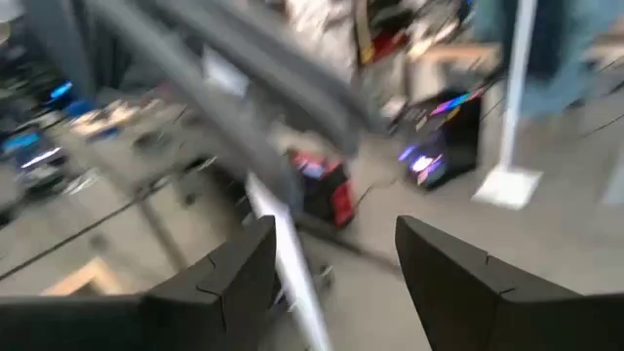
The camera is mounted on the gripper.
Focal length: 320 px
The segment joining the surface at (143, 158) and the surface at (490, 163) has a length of 2.13m.
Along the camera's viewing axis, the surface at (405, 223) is 0.10m out.
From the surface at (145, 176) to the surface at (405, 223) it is 0.77m.
